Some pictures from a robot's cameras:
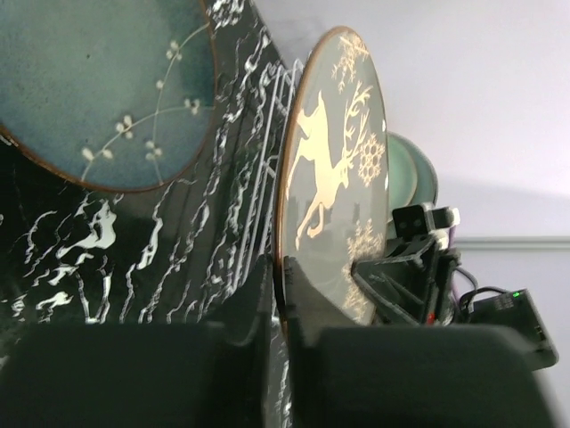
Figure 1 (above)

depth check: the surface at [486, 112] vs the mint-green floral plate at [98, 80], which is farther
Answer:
the surface at [486, 112]
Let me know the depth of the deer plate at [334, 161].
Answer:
216 millimeters
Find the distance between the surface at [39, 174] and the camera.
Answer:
244 millimeters
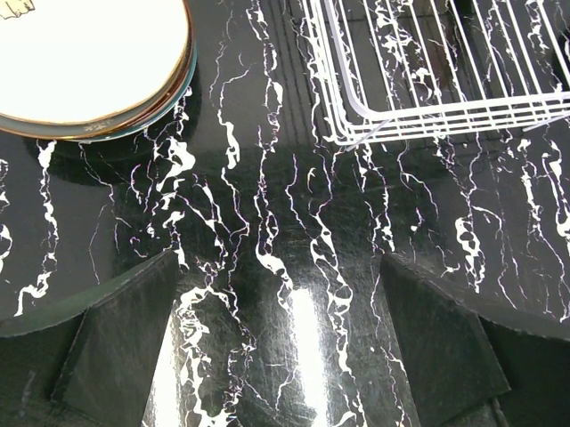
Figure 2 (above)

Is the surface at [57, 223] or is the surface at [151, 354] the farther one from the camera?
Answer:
the surface at [57, 223]
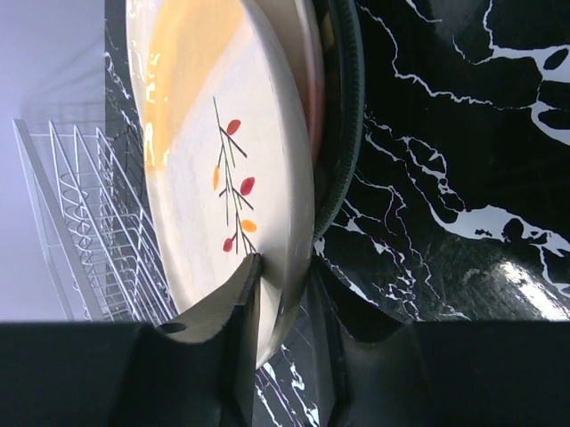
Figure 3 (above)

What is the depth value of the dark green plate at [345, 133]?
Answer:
151 millimeters
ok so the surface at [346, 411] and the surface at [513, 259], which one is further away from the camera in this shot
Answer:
the surface at [513, 259]
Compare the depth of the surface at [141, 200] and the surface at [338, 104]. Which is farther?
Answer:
the surface at [141, 200]
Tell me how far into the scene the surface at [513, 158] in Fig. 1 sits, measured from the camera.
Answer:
701 millimeters
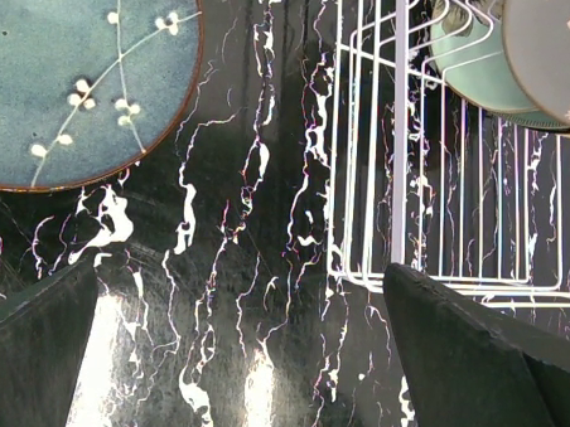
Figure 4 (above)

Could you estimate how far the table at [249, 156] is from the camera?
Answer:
392 millimeters
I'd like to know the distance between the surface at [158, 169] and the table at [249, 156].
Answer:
77 millimeters
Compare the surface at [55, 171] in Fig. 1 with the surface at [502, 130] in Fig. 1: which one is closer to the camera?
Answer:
the surface at [55, 171] in Fig. 1
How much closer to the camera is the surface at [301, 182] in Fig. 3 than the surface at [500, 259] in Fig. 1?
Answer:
846 millimeters
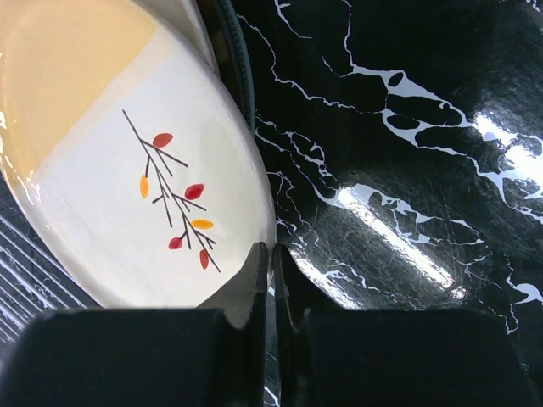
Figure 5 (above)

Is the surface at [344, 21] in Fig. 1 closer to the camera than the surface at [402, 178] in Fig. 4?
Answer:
no
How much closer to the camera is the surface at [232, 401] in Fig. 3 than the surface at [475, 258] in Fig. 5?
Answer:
104 millimeters
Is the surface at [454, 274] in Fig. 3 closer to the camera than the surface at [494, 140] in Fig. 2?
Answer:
yes
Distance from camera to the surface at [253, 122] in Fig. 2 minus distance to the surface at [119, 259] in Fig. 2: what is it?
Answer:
52 millimeters
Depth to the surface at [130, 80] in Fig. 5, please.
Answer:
155 millimeters
